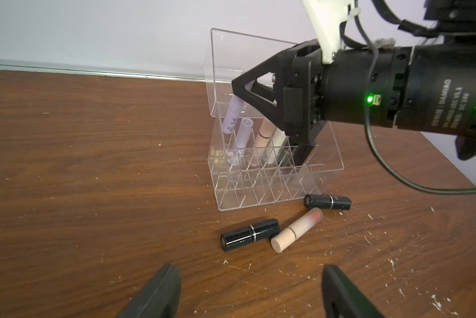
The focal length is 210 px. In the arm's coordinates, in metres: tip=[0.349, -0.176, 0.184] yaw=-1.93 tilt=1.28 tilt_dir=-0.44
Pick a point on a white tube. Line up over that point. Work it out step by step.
White tube: at (305, 222)
Spot straight below the gripper: below the picture
Gap right in the picture ≈ 0.126 m
Gap up in the picture ≈ 0.113 m
Picture right, in the arm's axes = (cos(yaw), sin(yaw)) = (cos(-1.93), sin(-1.93)) = (-0.352, -0.936)
Picture up, in the arm's axes = (-sin(yaw), cos(yaw)) = (0.936, -0.352)
Move = gap right × picture right + gap up × picture up = 0.126 × (-0.352, -0.936) + 0.113 × (0.936, -0.352) = (0.061, -0.158) m
Target = tip + move = (0.349, -0.176) + (0.061, -0.158) = (0.410, -0.334) m
Distance to move = √(0.061² + (-0.158)²) = 0.169 m
Lined up already (within 0.02 m)? 0.169 ≥ 0.02, so no
